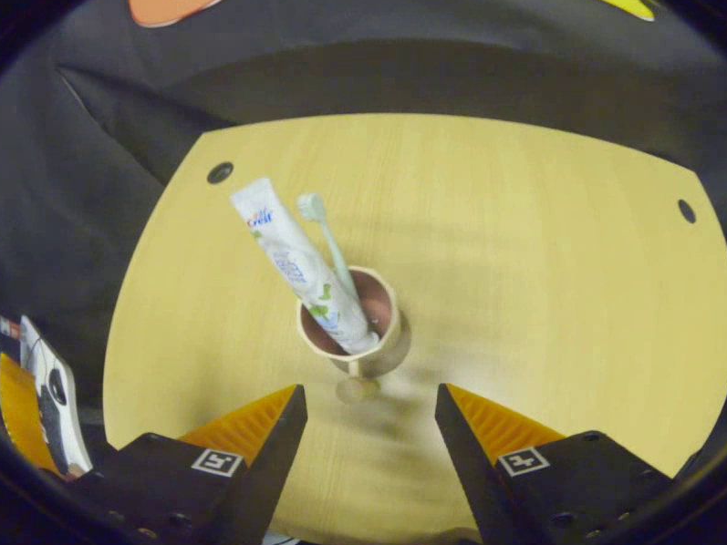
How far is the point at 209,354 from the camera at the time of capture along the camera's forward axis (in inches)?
13.27

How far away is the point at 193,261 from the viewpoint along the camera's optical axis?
1.315 ft

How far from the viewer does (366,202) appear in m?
0.400

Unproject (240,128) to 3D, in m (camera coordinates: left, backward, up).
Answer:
(0.276, -0.536, 0.362)

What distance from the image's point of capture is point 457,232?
359 millimetres

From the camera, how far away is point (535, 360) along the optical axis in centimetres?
27.4

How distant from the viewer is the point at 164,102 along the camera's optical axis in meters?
0.419

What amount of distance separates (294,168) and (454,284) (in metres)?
0.331

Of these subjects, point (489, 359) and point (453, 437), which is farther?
point (489, 359)

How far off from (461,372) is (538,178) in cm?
34.2

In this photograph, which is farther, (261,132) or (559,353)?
(261,132)

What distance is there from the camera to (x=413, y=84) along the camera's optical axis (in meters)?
0.370

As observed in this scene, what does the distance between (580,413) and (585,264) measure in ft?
0.708

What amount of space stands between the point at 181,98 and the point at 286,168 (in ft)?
1.078

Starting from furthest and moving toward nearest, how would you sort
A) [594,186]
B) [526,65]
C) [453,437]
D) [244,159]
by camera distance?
[244,159] → [594,186] → [526,65] → [453,437]

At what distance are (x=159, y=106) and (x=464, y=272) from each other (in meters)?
0.722

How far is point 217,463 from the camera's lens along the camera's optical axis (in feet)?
0.209

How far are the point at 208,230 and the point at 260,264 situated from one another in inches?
5.28

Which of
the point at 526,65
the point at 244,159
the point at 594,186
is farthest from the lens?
the point at 244,159

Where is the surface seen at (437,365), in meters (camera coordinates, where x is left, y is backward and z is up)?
(-0.079, -0.293, -0.114)

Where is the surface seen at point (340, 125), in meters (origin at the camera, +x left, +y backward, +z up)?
(0.044, -0.480, 0.310)

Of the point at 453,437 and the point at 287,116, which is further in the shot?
the point at 287,116

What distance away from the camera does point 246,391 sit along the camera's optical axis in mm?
312
